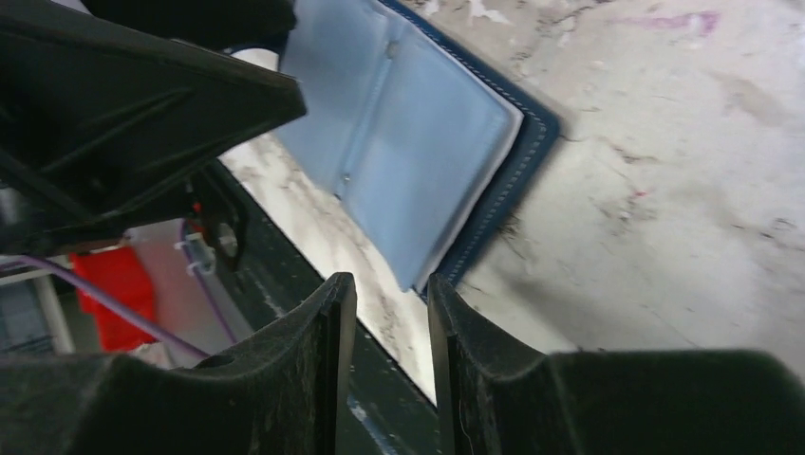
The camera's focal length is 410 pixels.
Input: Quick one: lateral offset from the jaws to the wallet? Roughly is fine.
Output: 13mm to the right or so.
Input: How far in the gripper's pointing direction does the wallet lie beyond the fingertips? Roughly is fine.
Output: 52mm.
